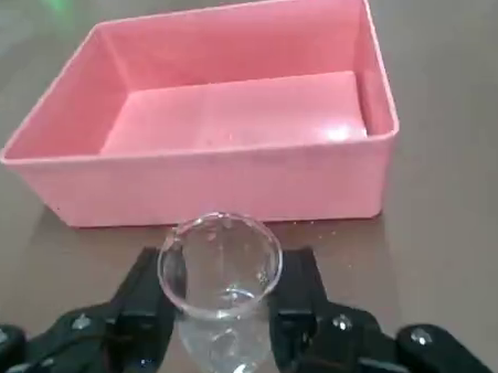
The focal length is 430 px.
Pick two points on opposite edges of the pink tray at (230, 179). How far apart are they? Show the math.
True size ≈ 32.0 cm
Edges: (25, 117), (395, 103)
Apparent size = √((395 - 25)² + (117 - 103)²) = 370 px
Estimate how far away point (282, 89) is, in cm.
52.4
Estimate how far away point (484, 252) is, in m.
0.328
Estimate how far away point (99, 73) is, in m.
0.507
